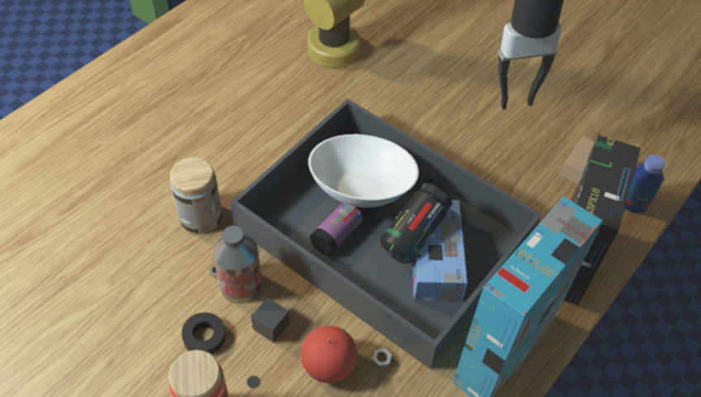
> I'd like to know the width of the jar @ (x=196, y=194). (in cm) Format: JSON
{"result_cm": 7}
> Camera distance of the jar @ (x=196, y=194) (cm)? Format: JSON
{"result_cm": 121}
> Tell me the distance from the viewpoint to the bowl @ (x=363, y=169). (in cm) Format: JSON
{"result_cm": 133}
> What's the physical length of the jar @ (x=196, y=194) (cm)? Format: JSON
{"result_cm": 13}
